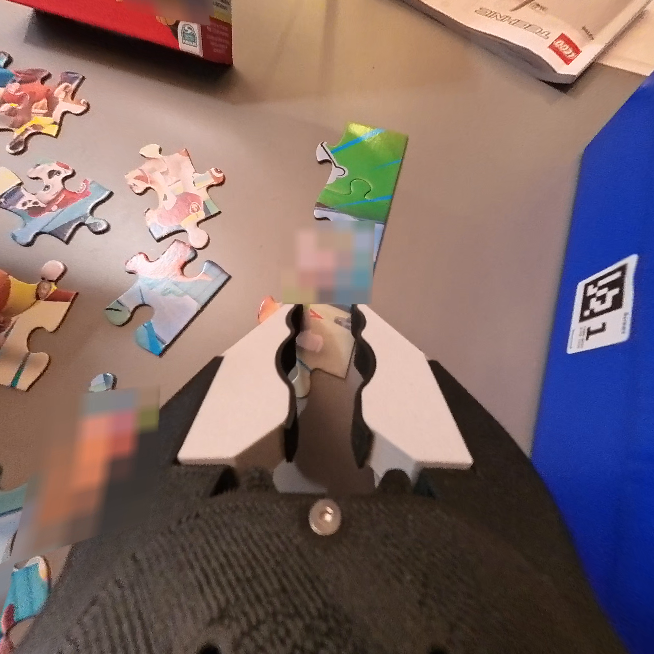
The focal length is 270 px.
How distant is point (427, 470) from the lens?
6.2cm

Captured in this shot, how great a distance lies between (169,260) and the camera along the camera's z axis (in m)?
0.17

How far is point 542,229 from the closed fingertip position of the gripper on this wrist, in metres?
0.14

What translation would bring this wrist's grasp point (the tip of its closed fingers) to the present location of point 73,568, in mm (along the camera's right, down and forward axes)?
(-43, 56, -106)

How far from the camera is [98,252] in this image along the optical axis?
168 mm

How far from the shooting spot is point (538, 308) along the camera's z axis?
6.22 inches

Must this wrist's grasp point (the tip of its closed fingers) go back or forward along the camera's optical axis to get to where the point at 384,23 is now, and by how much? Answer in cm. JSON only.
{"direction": "forward", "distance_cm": 6.8}

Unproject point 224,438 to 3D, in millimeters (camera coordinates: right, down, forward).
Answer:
(-25, 27, 67)

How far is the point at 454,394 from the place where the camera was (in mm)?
80

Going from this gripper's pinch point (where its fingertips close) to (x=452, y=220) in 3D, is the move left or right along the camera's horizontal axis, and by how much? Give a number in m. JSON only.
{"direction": "right", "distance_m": 0.079}

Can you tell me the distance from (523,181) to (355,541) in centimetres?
22.6

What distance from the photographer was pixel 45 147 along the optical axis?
7.41 inches

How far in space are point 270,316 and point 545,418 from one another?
14.0 cm

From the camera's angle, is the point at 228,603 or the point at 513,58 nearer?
the point at 228,603

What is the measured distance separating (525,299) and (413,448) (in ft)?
0.46

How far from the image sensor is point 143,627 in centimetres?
3.8

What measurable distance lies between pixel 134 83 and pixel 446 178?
9.34 inches

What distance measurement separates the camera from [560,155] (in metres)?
0.19

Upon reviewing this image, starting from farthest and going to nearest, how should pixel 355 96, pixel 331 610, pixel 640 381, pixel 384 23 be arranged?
pixel 384 23, pixel 355 96, pixel 640 381, pixel 331 610

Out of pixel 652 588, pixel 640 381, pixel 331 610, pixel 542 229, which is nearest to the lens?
pixel 331 610

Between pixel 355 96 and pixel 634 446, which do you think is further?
pixel 355 96

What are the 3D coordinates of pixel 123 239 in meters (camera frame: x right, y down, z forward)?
(-0.126, -0.054, 0.170)

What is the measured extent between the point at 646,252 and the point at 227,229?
7.96 inches

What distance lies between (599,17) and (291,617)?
0.38 m

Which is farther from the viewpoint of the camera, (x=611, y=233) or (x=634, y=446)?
(x=611, y=233)

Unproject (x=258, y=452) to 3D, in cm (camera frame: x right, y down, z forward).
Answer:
(-1.6, 3.0, 6.6)

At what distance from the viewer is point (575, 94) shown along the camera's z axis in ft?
0.66
